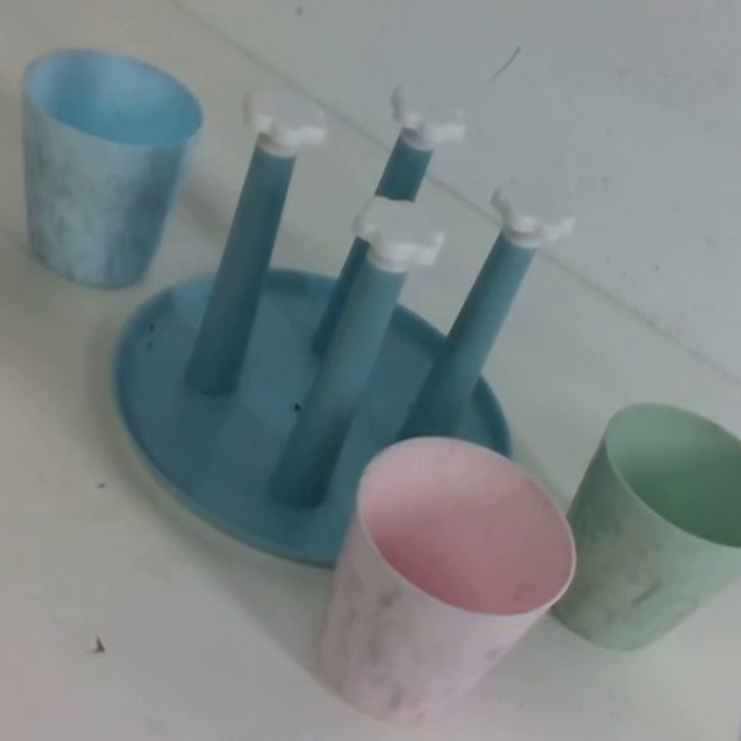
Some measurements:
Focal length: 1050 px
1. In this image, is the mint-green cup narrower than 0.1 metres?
Yep.
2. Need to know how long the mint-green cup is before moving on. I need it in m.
~0.103 metres.
